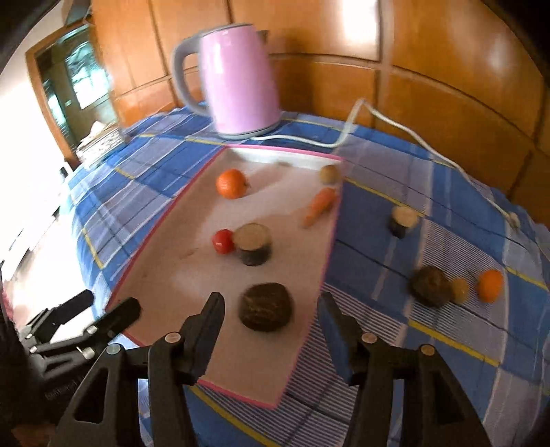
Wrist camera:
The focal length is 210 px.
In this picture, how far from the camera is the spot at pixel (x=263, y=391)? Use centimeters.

Approximately 13.6 cm.

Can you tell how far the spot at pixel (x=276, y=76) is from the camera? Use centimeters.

About 41.9 cm.

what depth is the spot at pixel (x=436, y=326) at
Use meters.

About 0.150 m from the camera.

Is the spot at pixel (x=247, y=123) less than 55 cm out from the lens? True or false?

true

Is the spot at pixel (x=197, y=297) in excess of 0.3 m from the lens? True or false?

false

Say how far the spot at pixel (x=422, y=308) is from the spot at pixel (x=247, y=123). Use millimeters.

Straight line: 401 mm.

